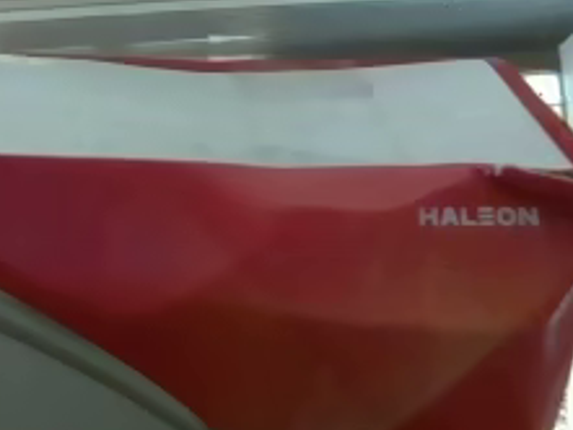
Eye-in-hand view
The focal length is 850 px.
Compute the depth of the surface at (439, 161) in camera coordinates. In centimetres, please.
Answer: 6.4
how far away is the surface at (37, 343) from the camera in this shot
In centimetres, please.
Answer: 5.7
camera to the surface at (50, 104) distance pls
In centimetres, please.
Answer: 6.4
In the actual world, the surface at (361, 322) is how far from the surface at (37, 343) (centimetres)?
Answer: 2.3
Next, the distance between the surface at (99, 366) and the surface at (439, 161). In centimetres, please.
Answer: 2.8
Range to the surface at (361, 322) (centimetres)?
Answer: 6.2
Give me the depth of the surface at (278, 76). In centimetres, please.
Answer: 7.7
